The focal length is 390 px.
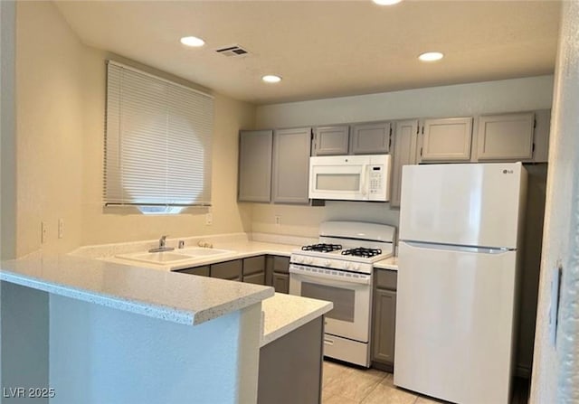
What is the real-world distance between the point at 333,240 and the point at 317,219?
32cm

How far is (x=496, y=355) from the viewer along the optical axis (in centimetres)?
253

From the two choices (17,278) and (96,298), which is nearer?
(96,298)

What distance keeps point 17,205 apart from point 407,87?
10.0 ft

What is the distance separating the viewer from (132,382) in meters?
1.22

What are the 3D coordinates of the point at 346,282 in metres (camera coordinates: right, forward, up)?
(0.46, 3.16, -0.66)

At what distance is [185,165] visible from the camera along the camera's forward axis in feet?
11.6

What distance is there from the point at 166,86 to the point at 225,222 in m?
1.49

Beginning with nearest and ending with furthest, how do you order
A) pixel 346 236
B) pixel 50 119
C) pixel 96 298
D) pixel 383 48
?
1. pixel 96 298
2. pixel 50 119
3. pixel 383 48
4. pixel 346 236

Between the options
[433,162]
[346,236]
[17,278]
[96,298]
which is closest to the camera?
[96,298]

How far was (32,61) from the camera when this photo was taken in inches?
73.0

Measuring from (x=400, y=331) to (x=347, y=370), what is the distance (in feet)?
2.05

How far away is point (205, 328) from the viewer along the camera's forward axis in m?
1.06

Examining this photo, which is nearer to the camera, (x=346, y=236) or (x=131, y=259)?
(x=131, y=259)

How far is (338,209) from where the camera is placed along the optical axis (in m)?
3.90

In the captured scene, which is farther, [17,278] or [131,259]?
[131,259]

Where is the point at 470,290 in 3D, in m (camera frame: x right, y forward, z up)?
(1.21, 2.58, -0.59)

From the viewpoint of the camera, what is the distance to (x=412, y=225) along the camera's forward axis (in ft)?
9.19

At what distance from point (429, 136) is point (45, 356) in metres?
2.92

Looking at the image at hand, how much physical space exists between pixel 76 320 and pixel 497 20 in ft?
8.08

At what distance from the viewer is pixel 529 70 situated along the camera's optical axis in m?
2.90

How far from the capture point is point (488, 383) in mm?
2551

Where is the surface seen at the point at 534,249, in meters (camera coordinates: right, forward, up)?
(1.94, 3.06, -0.38)
